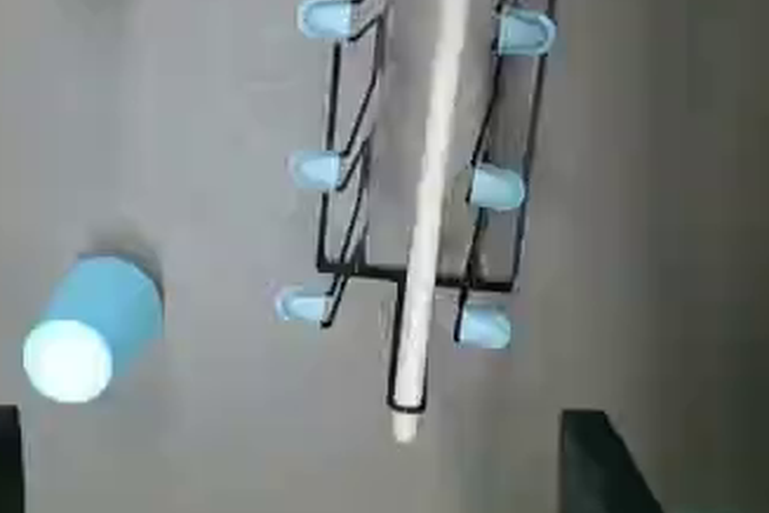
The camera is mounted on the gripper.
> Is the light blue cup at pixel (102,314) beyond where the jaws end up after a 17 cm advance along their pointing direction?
Yes
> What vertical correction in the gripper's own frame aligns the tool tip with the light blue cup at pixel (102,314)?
Down 11.4 cm
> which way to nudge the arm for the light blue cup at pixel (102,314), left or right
Left
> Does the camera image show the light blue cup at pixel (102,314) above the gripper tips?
Yes
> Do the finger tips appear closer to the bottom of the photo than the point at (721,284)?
Yes
